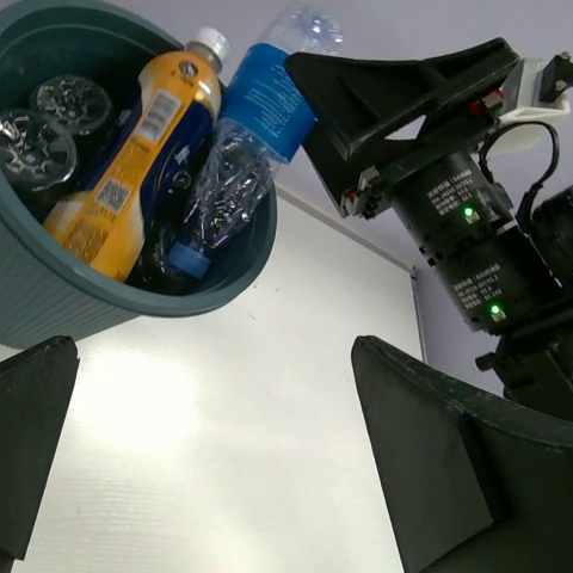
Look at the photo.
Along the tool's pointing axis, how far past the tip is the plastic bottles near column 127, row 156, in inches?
Roughly 7.0 inches.

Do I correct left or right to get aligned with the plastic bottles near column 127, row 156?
Left.

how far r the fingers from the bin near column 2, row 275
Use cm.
Roughly 21.9 centimetres.

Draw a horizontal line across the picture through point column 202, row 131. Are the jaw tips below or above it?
Below.

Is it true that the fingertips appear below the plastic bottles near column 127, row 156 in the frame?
Yes.

